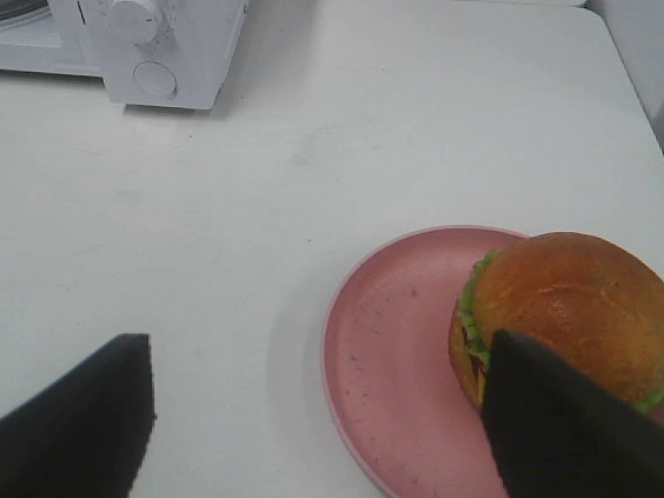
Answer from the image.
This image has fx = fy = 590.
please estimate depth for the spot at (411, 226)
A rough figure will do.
Roughly 46 centimeters.
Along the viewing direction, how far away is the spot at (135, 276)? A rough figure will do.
Roughly 42 centimeters.
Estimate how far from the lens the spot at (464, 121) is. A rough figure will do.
I'd estimate 55 centimeters.
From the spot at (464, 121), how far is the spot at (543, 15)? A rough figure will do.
I'd say 23 centimeters.
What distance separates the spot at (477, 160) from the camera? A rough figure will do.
I'd estimate 52 centimeters.
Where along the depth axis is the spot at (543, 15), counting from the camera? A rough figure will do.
It's about 67 centimeters away.
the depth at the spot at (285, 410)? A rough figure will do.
37 centimeters, roughly.
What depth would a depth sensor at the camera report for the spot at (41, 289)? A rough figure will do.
41 centimeters from the camera.
